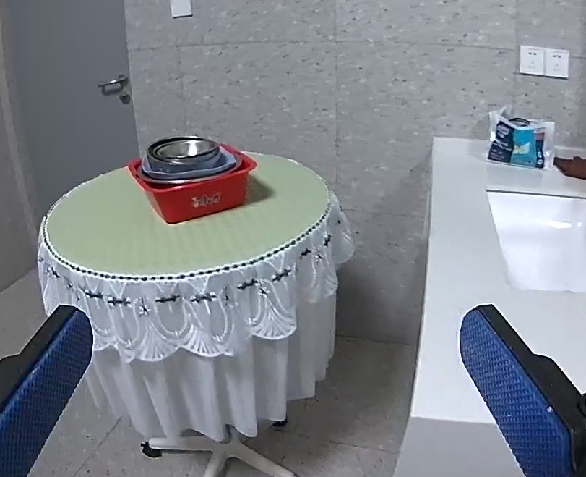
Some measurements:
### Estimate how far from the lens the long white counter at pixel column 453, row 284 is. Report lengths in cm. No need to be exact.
71 centimeters

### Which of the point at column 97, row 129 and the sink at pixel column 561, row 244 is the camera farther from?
the point at column 97, row 129

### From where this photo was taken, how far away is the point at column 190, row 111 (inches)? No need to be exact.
62 inches

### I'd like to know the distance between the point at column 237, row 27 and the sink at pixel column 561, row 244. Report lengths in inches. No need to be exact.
47 inches

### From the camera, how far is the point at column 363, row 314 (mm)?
1767 millimeters

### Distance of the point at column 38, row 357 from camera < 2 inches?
no

